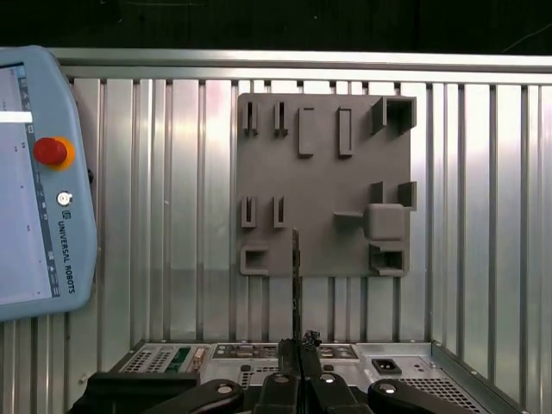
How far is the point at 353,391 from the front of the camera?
0.371ft

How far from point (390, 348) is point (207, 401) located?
1.180 feet

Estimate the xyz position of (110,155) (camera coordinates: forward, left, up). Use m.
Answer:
(0.408, 0.197, 0.067)

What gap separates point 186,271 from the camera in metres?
0.410

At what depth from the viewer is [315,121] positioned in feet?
1.335

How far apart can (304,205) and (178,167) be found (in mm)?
156

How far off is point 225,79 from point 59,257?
0.911 feet

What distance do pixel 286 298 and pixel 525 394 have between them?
318 mm

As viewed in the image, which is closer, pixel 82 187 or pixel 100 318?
pixel 82 187

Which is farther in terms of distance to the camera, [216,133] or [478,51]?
[478,51]

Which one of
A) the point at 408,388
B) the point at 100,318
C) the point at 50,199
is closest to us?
the point at 408,388

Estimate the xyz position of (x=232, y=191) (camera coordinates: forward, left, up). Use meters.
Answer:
(0.411, 0.051, 0.024)

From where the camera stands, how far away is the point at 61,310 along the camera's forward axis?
372 mm

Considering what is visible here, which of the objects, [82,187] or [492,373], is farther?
[492,373]

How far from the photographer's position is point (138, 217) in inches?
16.11

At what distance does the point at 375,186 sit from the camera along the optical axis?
393mm

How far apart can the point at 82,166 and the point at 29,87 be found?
10.3 cm

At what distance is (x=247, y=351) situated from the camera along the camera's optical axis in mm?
375

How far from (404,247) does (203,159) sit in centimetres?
26.3

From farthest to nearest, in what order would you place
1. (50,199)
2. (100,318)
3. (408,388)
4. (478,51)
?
(478,51) → (100,318) → (50,199) → (408,388)

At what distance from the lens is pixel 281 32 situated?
48.78 inches

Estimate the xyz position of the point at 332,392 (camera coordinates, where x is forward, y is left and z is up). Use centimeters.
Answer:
(10.5, -1.8, -5.6)

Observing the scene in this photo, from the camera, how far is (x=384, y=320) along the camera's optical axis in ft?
1.360
